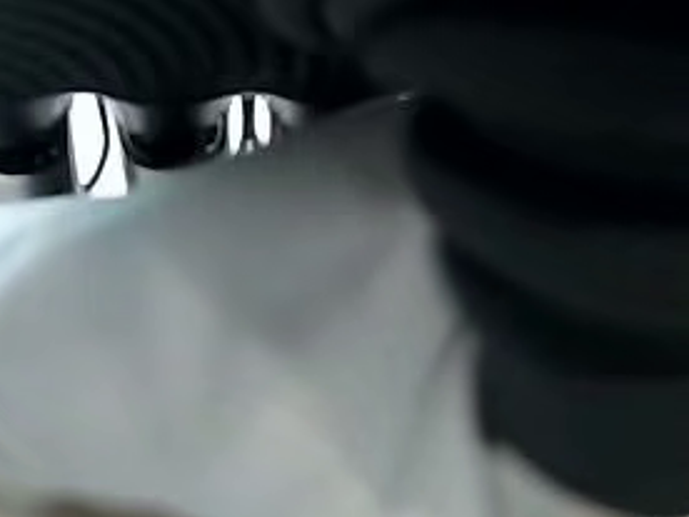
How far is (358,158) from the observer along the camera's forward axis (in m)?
0.097

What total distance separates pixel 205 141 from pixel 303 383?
0.050 meters

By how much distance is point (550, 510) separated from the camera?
0.093m

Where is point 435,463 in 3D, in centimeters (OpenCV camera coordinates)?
(1.1, 2.5, 9.4)

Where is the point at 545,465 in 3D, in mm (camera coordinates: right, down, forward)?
(22, 23, 87)

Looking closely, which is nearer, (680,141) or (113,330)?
(680,141)

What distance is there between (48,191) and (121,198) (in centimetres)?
2.7

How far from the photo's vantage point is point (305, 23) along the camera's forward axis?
0.072 metres

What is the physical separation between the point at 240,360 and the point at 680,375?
0.049 m

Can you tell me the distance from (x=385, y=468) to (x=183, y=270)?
1.45 inches

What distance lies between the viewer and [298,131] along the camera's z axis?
0.339 feet

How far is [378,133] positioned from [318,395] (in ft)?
0.109

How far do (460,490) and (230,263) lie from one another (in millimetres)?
41

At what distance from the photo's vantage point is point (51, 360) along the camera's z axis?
0.347 ft

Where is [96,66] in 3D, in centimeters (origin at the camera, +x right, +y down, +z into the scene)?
(-3.0, -2.3, 9.1)

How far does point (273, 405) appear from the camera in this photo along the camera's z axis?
96 millimetres

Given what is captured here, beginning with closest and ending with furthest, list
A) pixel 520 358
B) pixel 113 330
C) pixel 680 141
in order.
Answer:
1. pixel 680 141
2. pixel 520 358
3. pixel 113 330

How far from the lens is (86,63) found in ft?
0.297

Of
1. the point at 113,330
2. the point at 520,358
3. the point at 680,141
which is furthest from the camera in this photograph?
the point at 113,330

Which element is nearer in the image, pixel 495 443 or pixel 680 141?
pixel 680 141

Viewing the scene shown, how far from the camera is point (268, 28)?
0.088 m

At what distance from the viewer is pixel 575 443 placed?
0.082 m

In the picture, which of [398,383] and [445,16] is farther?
[398,383]
